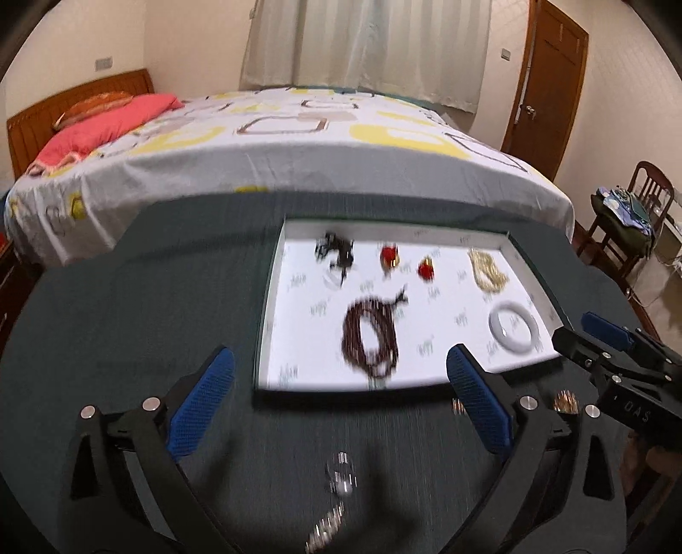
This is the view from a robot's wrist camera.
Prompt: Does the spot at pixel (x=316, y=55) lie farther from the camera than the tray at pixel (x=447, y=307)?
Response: Yes

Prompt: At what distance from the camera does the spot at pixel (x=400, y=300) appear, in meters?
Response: 0.262

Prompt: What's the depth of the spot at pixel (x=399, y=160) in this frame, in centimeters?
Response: 45.6

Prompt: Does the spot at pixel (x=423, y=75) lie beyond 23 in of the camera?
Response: Yes

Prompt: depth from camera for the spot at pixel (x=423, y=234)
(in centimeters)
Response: 33.2

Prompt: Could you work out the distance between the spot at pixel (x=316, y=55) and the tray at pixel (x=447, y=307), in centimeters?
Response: 173.3

